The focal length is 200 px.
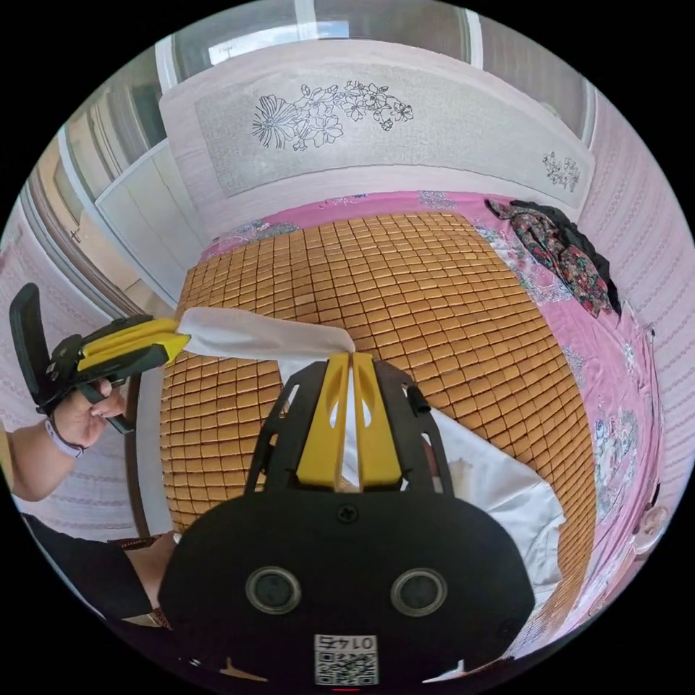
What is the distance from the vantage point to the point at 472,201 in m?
0.66

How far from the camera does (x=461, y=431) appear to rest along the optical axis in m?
0.34
